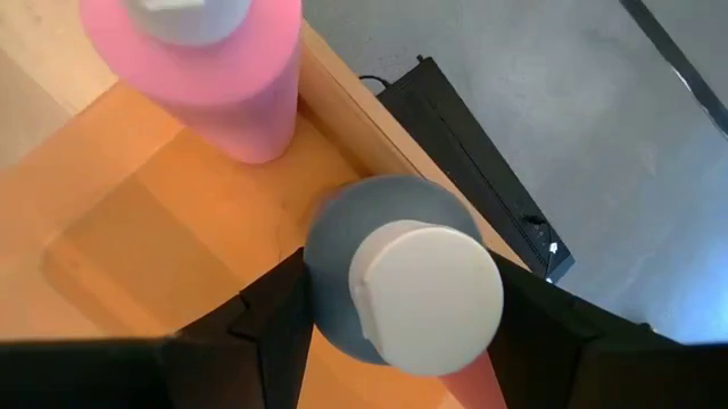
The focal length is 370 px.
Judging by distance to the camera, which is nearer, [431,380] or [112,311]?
[112,311]

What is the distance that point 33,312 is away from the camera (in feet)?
0.647

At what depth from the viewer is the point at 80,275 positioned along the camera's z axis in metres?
0.201

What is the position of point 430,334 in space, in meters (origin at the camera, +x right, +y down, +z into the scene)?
(0.013, 0.024, 0.067)

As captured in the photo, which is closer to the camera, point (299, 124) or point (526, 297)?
point (526, 297)

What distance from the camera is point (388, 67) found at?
1100mm

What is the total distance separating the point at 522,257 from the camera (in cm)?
61.3

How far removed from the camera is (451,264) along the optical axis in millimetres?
68

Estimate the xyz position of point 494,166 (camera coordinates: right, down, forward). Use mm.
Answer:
(218, -58, 608)

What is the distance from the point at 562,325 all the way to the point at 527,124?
4.139 ft

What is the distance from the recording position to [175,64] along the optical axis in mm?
82

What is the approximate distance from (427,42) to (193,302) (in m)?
1.104

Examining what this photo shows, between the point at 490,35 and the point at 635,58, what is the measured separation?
0.553m

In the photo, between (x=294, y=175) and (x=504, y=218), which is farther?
(x=504, y=218)

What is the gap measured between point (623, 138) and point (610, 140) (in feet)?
0.184

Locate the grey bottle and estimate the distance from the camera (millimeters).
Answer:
(381, 267), 66 millimeters

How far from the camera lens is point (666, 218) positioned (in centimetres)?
129.0

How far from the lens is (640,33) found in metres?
1.281
